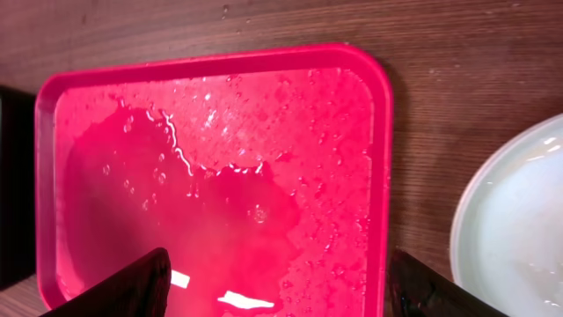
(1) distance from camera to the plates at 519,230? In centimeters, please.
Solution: 18.8 cm
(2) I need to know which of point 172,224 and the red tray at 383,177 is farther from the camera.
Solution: Point 172,224
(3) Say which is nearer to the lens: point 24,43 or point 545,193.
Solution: Point 545,193
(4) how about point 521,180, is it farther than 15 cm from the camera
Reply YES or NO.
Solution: YES
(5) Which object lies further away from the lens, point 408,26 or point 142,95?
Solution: Point 142,95
